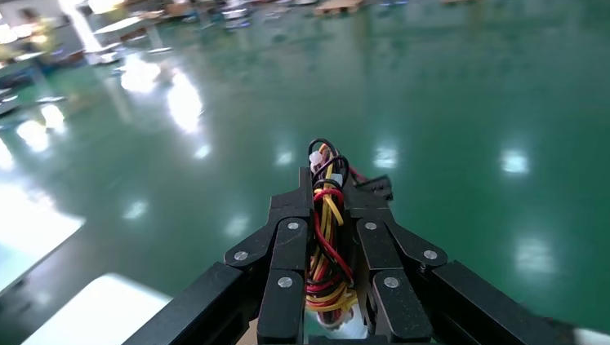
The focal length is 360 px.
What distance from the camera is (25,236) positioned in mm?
1224

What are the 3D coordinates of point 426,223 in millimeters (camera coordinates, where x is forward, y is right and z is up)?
(1551, 529, -224)

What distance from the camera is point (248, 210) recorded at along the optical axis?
1.946 m

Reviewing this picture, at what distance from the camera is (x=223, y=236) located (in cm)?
180.7

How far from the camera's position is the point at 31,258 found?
112.5cm

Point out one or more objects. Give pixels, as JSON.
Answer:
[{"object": "floor", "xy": [474, 84]}]

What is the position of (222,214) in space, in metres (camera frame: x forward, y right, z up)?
(1.952, -0.454, -0.229)

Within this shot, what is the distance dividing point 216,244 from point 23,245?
0.791 m

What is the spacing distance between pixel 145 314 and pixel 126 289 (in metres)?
0.107

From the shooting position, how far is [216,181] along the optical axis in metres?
2.214

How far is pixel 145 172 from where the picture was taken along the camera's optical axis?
2470 millimetres

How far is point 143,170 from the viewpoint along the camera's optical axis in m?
2.503

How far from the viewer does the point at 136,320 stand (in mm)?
771

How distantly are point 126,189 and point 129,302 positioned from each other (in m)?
1.714
